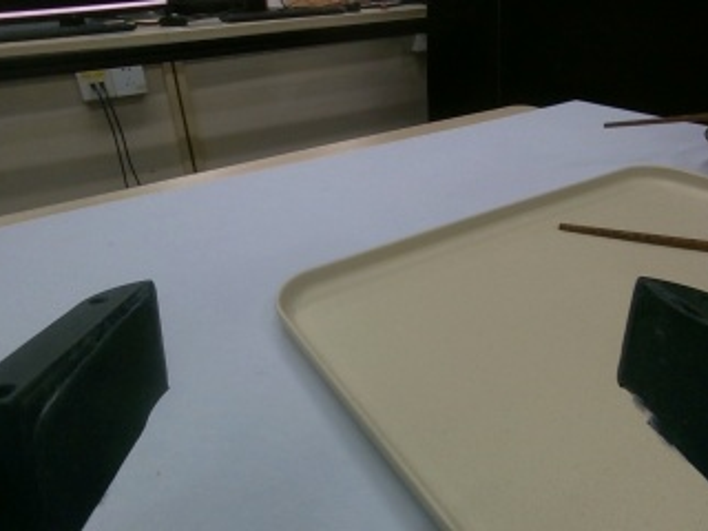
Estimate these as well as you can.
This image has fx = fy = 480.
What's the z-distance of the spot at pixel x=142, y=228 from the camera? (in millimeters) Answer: 396
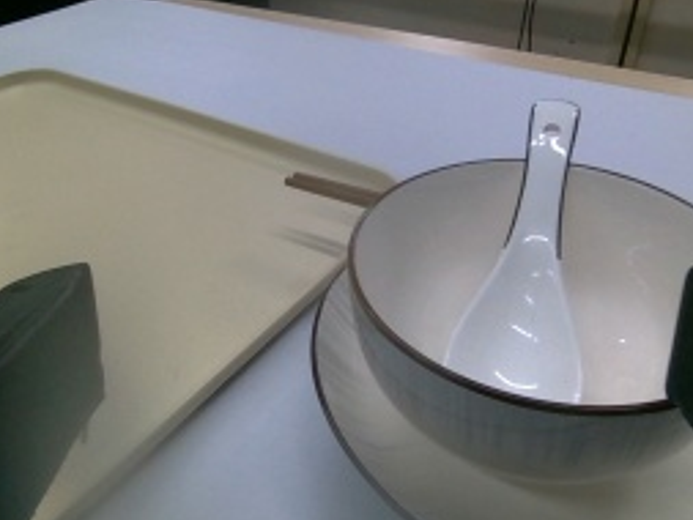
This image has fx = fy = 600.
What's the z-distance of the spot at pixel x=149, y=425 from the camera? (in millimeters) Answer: 206
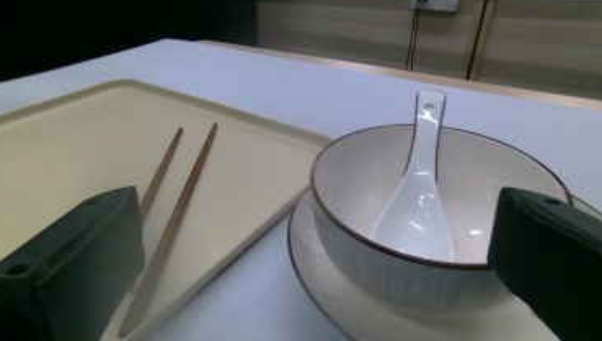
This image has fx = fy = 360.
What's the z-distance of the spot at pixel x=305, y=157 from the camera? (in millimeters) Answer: 325
